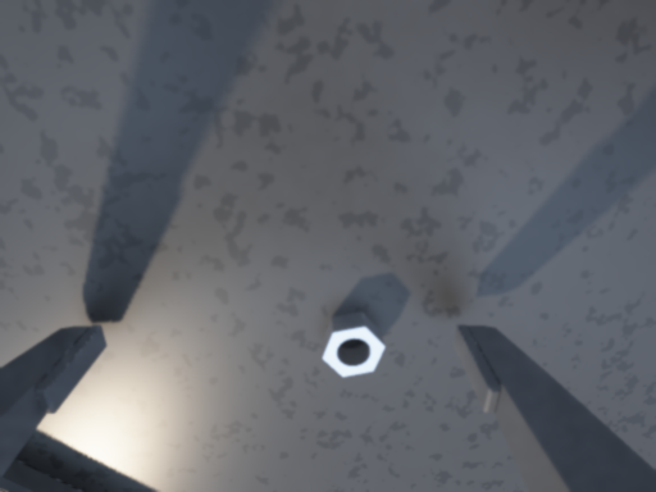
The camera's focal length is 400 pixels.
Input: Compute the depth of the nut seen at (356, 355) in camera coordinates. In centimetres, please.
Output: 9.9 cm.
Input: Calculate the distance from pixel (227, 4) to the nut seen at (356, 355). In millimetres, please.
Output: 79 mm.
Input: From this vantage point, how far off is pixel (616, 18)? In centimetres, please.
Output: 7.5 cm.
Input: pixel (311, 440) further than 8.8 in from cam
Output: No.
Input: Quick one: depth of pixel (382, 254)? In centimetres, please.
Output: 9.2 cm.
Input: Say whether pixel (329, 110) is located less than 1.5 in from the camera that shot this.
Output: No.
